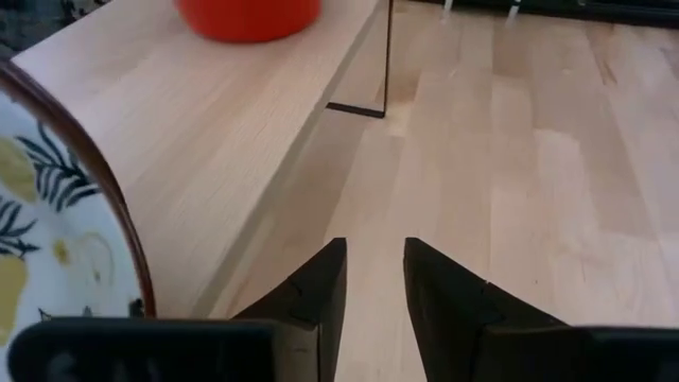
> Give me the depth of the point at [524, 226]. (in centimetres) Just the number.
31.4
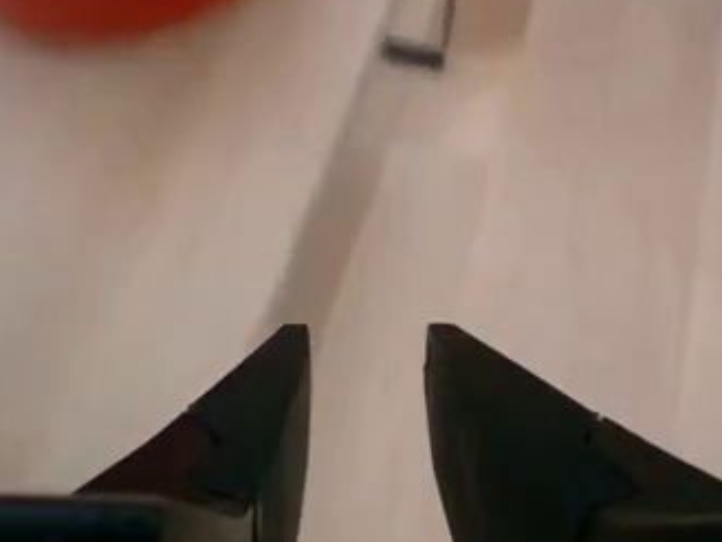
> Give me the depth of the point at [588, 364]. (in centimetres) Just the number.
30.7
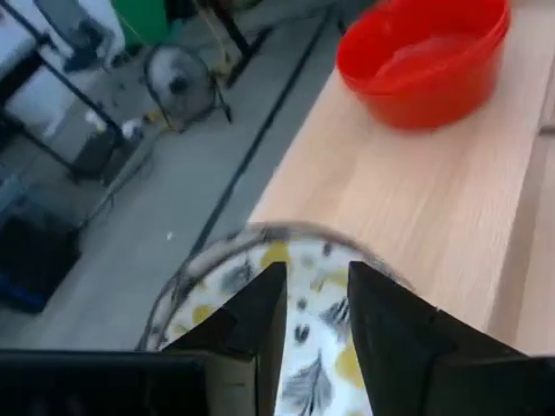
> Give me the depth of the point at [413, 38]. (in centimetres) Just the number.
33.3
